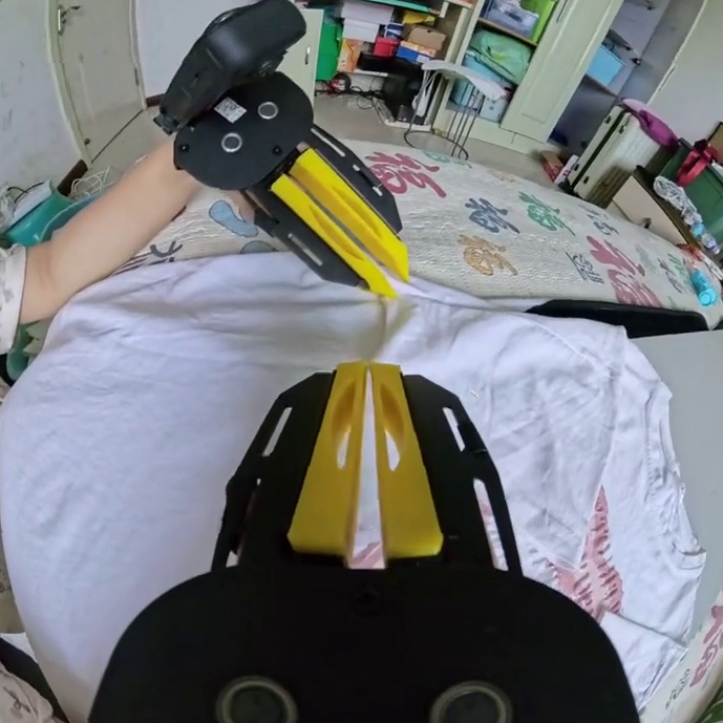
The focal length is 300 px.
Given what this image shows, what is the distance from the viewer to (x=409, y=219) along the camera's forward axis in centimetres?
33.8

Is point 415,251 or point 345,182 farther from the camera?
point 415,251

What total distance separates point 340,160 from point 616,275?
1.766 ft

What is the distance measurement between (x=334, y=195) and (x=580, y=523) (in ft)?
1.01

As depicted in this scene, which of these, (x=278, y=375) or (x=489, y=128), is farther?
(x=489, y=128)

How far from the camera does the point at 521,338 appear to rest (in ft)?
0.79

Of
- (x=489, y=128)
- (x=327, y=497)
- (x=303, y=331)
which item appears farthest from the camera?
(x=489, y=128)

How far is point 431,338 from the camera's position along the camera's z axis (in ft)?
0.77

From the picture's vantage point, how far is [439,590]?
0.143 ft

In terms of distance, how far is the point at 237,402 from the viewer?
19.3cm

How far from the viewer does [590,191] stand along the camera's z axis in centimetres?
147.2

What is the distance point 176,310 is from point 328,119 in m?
2.10

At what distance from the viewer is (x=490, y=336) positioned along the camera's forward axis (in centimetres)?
23.7

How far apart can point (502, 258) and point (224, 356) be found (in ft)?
1.06

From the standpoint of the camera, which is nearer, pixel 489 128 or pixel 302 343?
pixel 302 343

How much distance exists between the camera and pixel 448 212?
36.2 cm

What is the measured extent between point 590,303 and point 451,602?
42.1 cm

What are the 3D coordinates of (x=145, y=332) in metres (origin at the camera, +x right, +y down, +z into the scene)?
(-0.175, -0.025, 0.204)

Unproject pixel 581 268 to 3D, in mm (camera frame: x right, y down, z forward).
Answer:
(341, -148, 374)

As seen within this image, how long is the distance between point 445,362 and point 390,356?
4.4 centimetres

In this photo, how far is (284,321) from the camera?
9.02 inches

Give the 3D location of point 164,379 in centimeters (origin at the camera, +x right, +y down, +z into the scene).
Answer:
(-14.6, 1.2, 19.3)

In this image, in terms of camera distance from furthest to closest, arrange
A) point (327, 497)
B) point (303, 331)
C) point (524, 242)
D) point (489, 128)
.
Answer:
point (489, 128) → point (524, 242) → point (303, 331) → point (327, 497)
